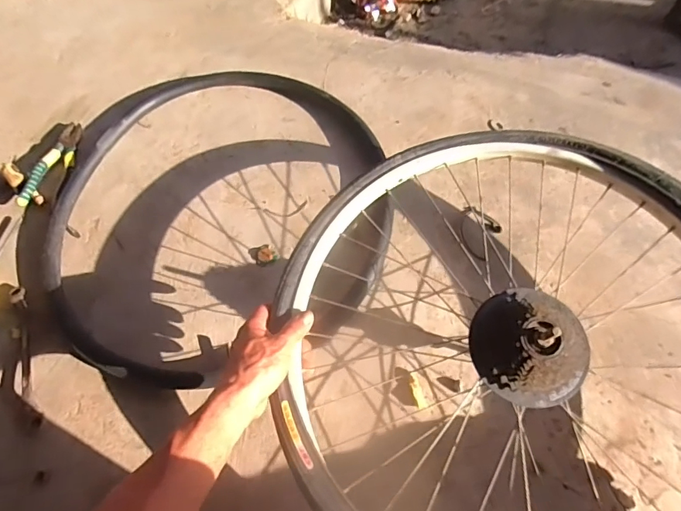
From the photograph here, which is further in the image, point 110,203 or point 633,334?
point 110,203

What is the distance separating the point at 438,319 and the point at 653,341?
0.962 ft

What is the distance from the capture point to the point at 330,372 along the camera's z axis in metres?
0.629

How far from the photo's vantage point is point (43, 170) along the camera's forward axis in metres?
0.806

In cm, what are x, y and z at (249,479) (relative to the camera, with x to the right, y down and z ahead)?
(-11.6, 28.5, 57.5)

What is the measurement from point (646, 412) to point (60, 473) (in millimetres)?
766

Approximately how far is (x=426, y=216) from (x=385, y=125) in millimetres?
232

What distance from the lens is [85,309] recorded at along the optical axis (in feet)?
2.272

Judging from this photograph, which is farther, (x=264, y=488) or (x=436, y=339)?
(x=436, y=339)

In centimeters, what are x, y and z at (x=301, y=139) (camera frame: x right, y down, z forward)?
(-7.1, -21.3, 83.2)

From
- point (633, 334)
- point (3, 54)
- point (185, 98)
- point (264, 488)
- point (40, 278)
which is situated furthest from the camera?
point (3, 54)

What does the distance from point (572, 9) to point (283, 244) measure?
47.57 inches

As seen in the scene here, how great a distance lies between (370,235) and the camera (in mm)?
722

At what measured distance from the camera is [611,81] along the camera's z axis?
2.964 ft

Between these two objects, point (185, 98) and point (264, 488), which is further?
point (185, 98)

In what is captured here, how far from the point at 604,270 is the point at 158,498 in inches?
25.38

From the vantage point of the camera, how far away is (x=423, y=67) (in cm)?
94.1

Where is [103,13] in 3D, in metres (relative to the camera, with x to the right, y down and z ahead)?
(-0.564, -0.576, 1.078)

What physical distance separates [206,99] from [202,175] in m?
0.191

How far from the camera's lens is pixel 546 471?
0.563 metres

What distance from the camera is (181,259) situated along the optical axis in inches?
28.88

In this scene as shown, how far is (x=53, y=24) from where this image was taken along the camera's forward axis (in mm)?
1067

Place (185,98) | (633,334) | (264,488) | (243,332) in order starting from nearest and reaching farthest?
1. (243,332)
2. (264,488)
3. (633,334)
4. (185,98)
